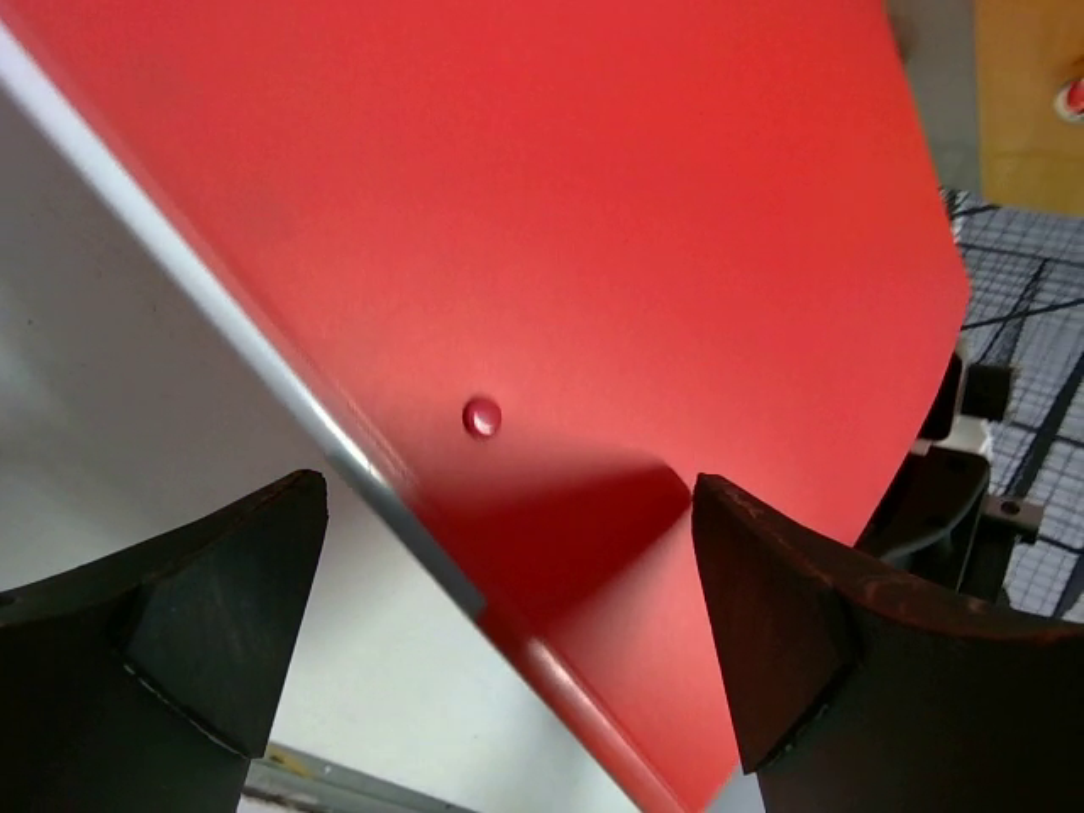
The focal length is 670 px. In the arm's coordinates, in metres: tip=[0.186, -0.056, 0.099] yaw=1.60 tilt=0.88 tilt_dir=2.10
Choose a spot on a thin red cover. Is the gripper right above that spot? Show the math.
Thin red cover: pixel (646, 224)
Going straight down, the gripper lands at: (505, 487)
Error right in the image ≈ 0.041 m
Error up in the image ≈ 0.052 m
Image right, in the arm's axes = (cos(yaw), sin(yaw)) = (cos(1.60), sin(1.60)) = (-0.029, 1.000)
Image up, in the arm's axes = (-sin(yaw), cos(yaw)) = (-1.000, -0.029)
Move = error right × image right + error up × image up = 0.041 × (-0.029, 1.000) + 0.052 × (-1.000, -0.029) = (-0.053, 0.039) m
Target = tip + move = (0.186, -0.056) + (-0.053, 0.039) = (0.133, -0.017) m
Distance to move = √((-0.053)² + 0.039²) = 0.066 m
Lined up (within 0.02 m)? 0.066 ≥ 0.02, so no
